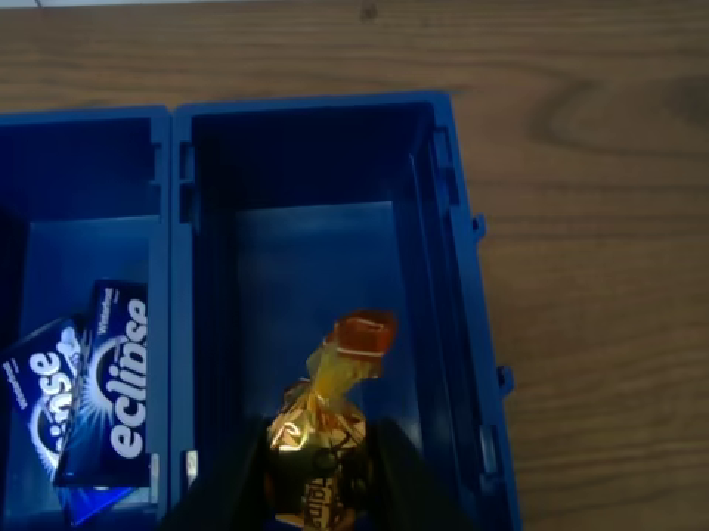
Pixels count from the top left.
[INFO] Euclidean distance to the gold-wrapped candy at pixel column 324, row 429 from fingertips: 19 millimetres
